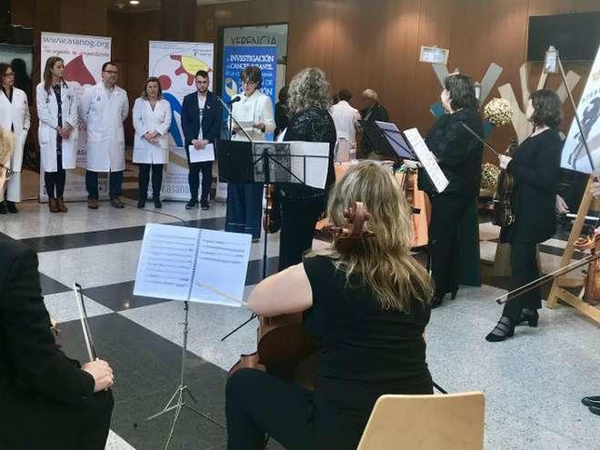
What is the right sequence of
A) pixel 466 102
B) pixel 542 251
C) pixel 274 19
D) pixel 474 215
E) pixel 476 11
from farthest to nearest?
pixel 274 19 > pixel 476 11 > pixel 542 251 > pixel 474 215 > pixel 466 102

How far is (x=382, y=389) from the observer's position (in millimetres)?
1831

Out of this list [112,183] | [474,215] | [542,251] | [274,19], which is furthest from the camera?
[274,19]

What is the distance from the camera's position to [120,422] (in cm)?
284

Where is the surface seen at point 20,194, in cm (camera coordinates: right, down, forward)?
(-303, -34, 752)

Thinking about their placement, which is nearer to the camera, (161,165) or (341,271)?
(341,271)

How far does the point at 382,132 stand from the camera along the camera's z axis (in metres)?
4.73

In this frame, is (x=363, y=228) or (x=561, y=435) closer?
(x=363, y=228)

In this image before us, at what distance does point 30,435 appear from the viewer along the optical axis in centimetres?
173

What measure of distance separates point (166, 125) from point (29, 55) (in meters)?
5.64

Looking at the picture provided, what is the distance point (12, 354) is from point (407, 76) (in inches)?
421

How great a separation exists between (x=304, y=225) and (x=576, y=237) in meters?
1.88

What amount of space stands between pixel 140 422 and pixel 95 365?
1.01 m

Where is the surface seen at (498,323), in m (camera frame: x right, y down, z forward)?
(1.17, 0.58, 4.19)

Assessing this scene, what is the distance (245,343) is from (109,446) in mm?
1298

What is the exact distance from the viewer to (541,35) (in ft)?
31.9

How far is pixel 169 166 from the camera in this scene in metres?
8.23

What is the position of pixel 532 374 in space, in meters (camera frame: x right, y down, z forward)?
(1.19, 0.76, 3.65)

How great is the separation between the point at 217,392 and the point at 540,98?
2361 millimetres

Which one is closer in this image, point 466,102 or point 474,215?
point 466,102

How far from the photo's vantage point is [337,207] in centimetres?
205

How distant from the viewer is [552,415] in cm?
317

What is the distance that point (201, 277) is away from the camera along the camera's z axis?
2.61 metres
